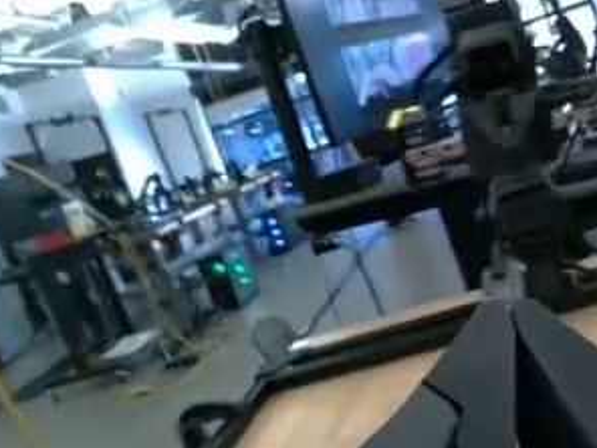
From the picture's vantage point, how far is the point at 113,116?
552.7cm

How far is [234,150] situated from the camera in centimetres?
546.6

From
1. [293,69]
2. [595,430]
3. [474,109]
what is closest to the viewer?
[595,430]

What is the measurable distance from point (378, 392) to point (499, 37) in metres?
0.393

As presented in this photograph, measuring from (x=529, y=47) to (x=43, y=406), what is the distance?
15.147 feet

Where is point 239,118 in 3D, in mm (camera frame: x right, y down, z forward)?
(-448, -853, 5460)

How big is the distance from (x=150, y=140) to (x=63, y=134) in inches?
24.17

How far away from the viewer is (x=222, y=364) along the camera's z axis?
3.957 m

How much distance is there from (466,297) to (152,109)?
5.039 metres

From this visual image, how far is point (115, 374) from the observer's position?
444.3 cm

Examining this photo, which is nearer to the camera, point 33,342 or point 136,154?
point 33,342

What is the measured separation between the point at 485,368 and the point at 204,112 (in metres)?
5.564

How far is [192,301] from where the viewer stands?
477.4 cm

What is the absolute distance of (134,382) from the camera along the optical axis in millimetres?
4210

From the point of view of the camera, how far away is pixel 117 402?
13.161 ft

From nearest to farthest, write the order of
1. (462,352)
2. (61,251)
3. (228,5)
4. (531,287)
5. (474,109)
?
(462,352)
(474,109)
(531,287)
(61,251)
(228,5)

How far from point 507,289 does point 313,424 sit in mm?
284

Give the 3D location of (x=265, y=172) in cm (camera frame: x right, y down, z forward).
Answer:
(-23.7, -41.0, 537.4)

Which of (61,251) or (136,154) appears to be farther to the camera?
(136,154)

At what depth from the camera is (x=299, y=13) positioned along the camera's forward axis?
48.43 inches

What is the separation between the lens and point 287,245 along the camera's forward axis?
555.6 cm

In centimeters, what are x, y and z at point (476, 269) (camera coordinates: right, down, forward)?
(31.3, 8.1, 111.7)

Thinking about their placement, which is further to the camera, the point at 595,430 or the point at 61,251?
the point at 61,251
